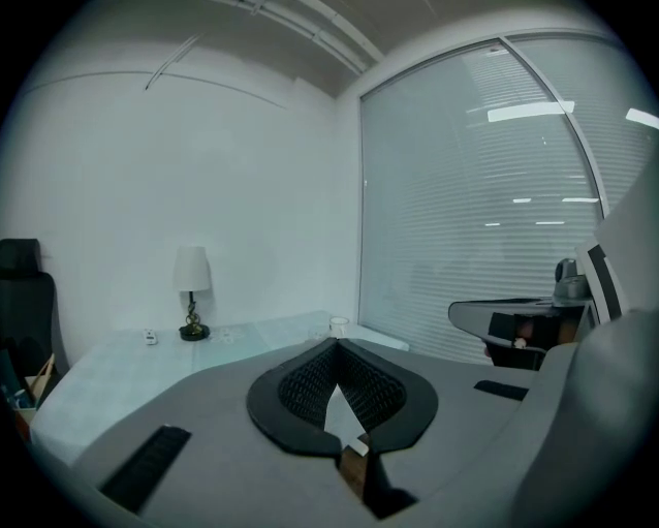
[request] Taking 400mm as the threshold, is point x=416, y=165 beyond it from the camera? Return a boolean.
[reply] true
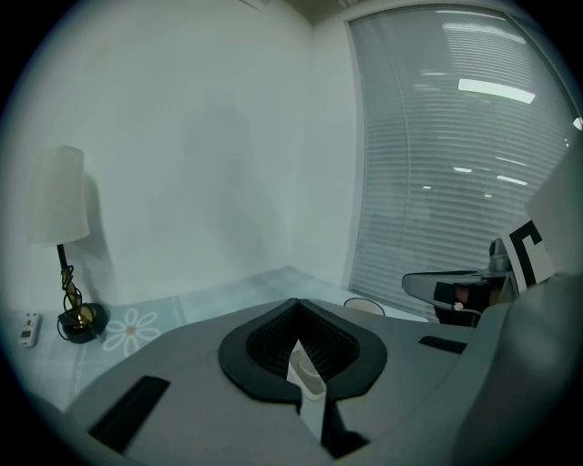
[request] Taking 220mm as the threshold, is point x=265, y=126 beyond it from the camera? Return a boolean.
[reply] true
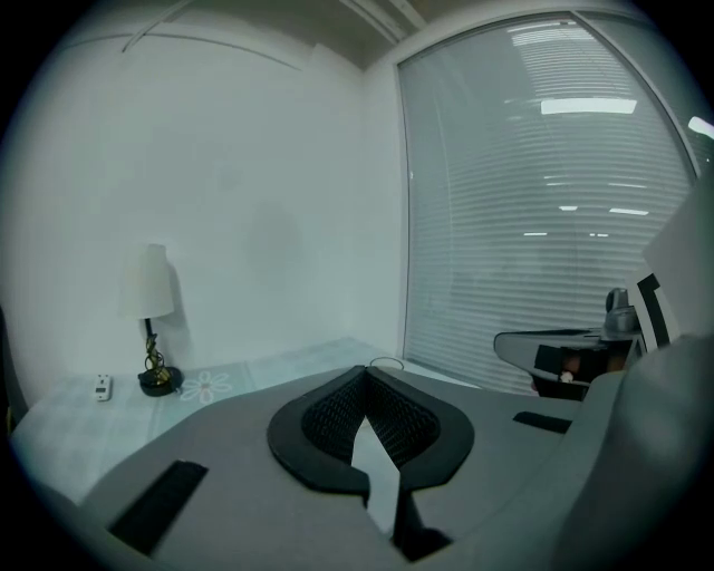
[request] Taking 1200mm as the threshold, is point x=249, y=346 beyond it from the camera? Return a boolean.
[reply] false
